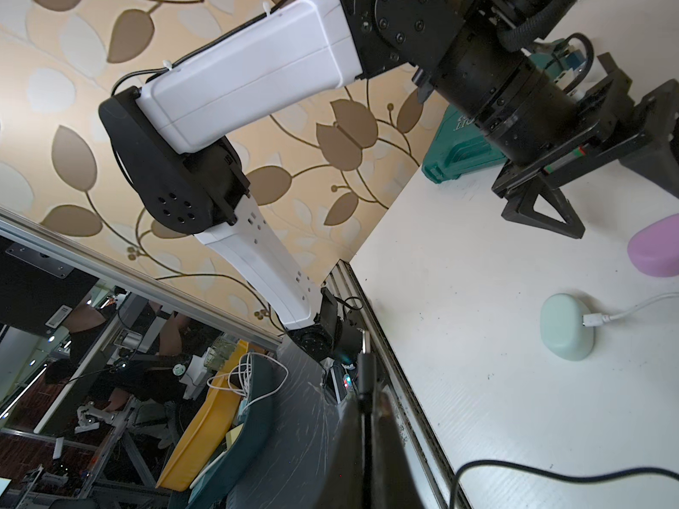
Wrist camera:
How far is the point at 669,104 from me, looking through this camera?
Its depth is about 16.9 cm.
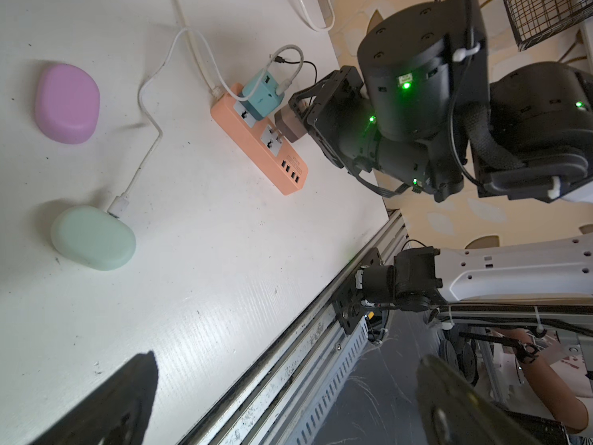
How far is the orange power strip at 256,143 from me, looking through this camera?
Its depth is about 35.3 cm.
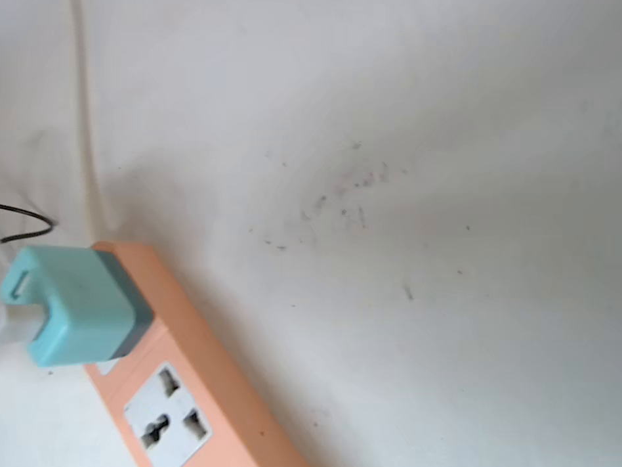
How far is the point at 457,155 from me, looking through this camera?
Its depth is about 17.4 cm.
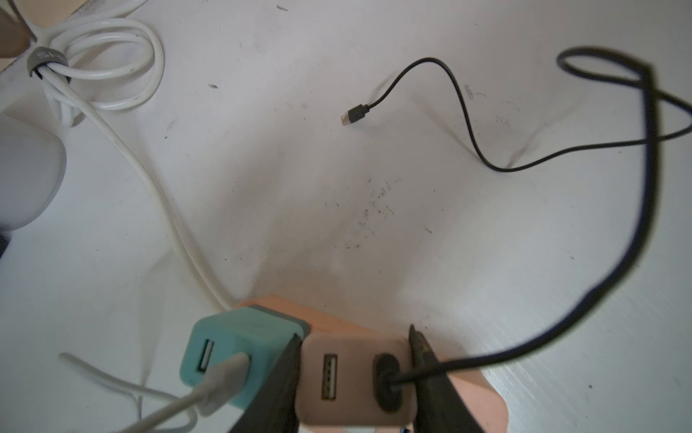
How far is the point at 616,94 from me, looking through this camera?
Its depth is about 18.0 cm.
